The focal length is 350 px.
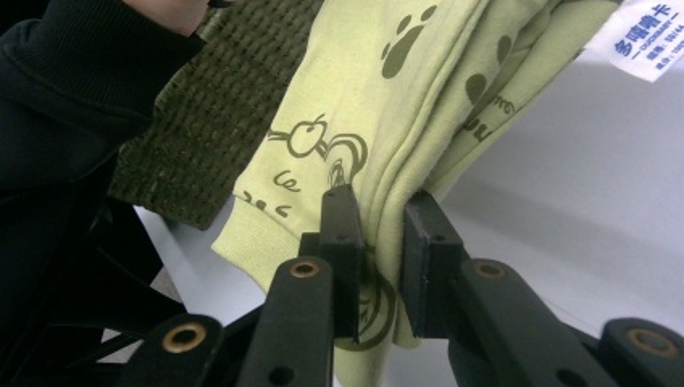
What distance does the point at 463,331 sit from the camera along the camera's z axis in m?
0.069

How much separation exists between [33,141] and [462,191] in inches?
11.10

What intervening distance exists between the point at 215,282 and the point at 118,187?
12.7 cm

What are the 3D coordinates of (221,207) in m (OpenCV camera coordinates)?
(-0.135, 0.016, 0.395)

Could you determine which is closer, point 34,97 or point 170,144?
point 34,97

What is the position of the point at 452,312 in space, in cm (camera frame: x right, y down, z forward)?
(2.4, 2.5, 7.4)

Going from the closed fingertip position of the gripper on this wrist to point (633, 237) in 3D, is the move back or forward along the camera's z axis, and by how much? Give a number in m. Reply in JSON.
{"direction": "forward", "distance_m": 0.062}

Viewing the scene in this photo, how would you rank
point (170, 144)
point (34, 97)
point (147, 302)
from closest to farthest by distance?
point (34, 97) → point (170, 144) → point (147, 302)

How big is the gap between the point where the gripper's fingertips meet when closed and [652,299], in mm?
151

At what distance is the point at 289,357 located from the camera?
4.9 centimetres

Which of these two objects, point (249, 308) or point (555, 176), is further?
point (249, 308)

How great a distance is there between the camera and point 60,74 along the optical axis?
20.4 centimetres

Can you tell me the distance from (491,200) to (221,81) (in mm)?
270

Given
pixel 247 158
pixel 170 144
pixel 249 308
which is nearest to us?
pixel 249 308

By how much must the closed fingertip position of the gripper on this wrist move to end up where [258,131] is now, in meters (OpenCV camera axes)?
(-0.100, -0.074, 0.276)

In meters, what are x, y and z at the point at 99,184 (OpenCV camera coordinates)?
(-0.221, -0.007, 0.317)

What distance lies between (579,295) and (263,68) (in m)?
0.331

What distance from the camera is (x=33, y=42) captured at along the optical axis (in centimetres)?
19.7

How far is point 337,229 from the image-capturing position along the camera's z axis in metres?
0.079

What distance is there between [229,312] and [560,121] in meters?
0.302

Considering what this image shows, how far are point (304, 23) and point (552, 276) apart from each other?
33.0cm

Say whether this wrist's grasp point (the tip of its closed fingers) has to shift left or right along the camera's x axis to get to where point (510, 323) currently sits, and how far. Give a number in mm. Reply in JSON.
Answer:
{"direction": "right", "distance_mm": 18}

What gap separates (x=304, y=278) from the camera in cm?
6.8

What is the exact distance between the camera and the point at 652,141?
0.611 feet

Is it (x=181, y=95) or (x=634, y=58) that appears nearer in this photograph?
(x=634, y=58)

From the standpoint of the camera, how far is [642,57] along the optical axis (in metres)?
0.205

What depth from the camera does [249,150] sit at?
38.9 cm
